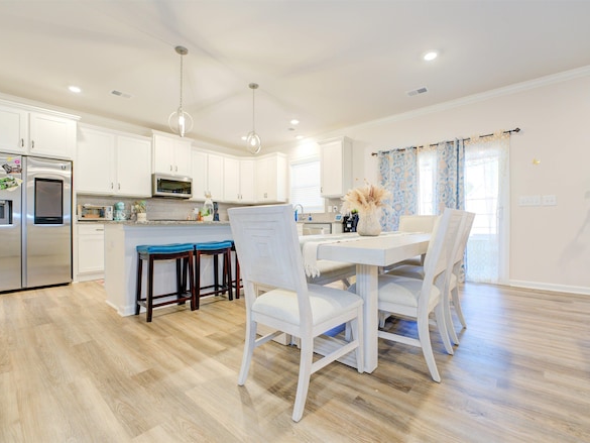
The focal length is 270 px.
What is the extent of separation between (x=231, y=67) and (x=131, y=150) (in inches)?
106

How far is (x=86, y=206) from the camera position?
442 centimetres

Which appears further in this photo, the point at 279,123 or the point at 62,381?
the point at 279,123

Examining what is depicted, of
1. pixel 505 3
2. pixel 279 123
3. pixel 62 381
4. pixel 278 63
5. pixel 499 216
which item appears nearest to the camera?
pixel 62 381

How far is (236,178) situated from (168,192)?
1.62 metres

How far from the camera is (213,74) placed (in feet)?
10.6

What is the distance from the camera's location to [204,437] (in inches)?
45.0

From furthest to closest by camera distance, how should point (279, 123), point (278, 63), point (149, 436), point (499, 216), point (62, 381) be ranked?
1. point (279, 123)
2. point (499, 216)
3. point (278, 63)
4. point (62, 381)
5. point (149, 436)

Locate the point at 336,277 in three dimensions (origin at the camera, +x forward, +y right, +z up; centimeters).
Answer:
(225, 35, -47)

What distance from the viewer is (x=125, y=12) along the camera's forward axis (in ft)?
7.56

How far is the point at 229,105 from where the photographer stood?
412cm

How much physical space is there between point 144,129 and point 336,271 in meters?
4.76

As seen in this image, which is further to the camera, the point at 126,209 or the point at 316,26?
the point at 126,209

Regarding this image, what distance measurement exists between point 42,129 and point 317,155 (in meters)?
4.30

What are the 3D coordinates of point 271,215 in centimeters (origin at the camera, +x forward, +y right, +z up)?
(122, -10, 3)

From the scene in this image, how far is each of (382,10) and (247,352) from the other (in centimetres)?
279

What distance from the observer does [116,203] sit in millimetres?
4776

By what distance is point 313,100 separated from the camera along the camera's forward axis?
3.95 metres

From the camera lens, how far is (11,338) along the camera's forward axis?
6.97ft

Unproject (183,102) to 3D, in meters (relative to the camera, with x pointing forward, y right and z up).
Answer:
(3.99, -1.64, 1.75)

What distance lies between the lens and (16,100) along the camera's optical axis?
12.7ft

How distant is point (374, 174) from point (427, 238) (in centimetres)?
304

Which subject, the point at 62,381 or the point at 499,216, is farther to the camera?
the point at 499,216
